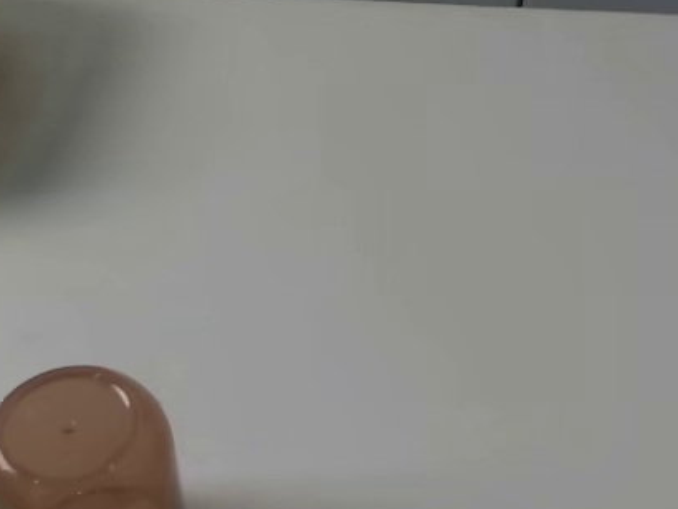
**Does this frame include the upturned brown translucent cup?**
yes

